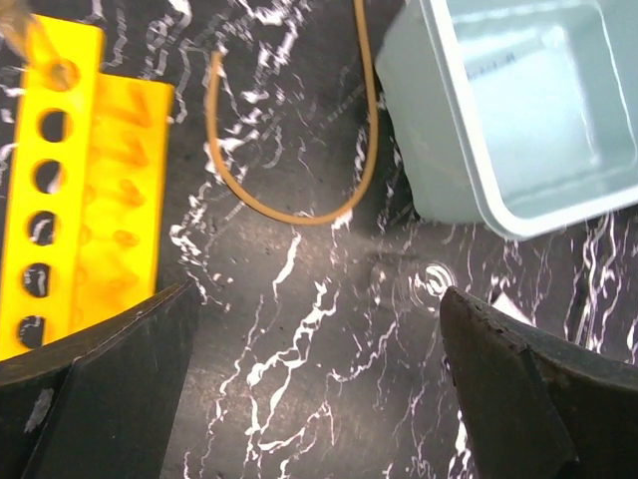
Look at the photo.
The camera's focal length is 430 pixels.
viewer distance to the point at (x=358, y=358) = 402 mm
the point at (x=324, y=30) distance from the point at (x=133, y=20) = 169 mm
depth at the point at (x=133, y=20) = 367 mm
the point at (x=423, y=183) observed depth = 379 mm
camera range to the point at (x=239, y=269) = 379 mm
distance from the point at (x=358, y=358) to the point at (x=239, y=269) = 138 mm
